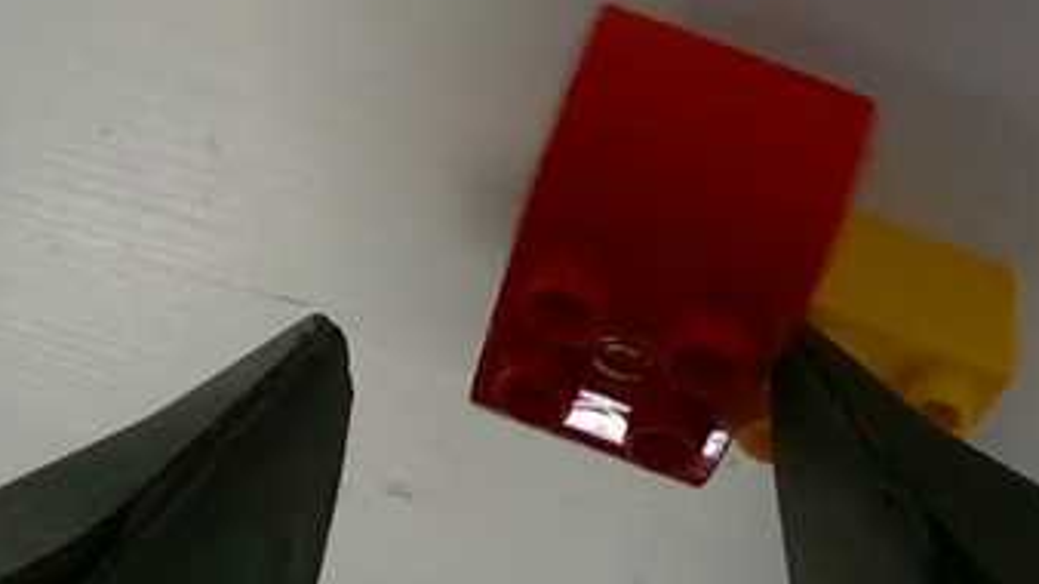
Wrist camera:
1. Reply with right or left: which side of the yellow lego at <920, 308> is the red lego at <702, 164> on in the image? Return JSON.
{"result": "left"}
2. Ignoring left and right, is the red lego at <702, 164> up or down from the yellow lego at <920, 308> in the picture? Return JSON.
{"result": "up"}
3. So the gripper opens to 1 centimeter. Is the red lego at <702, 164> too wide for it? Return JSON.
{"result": true}
